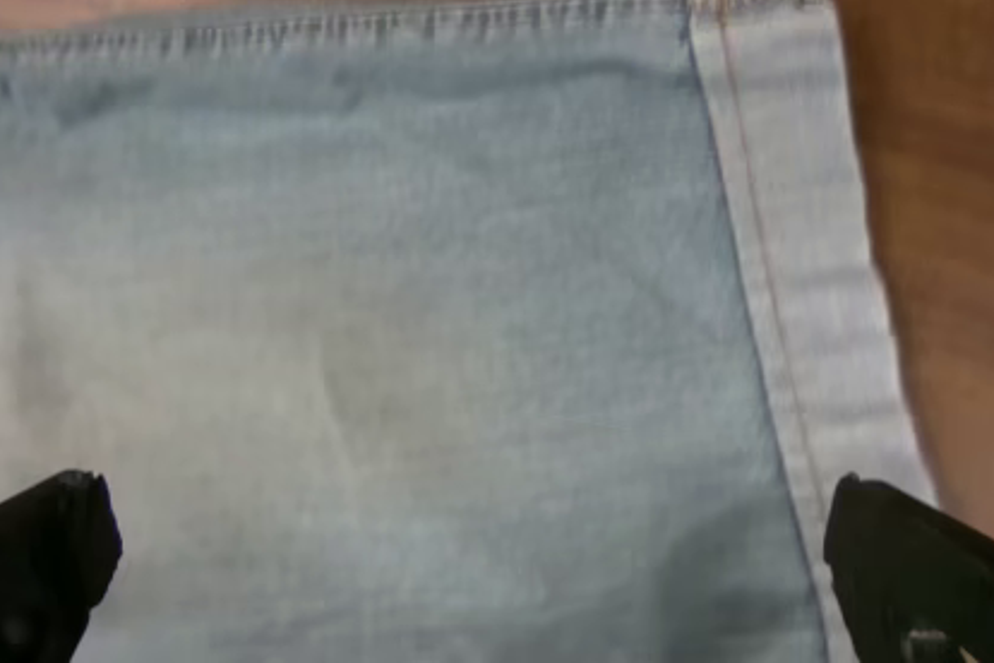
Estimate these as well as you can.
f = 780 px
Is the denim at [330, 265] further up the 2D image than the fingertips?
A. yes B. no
A. yes
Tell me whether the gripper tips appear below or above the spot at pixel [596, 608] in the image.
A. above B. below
A. above
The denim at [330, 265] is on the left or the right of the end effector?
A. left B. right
A. left
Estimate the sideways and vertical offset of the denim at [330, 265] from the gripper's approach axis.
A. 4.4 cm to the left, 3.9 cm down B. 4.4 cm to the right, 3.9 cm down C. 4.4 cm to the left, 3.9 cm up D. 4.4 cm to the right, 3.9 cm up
A. 4.4 cm to the left, 3.9 cm down
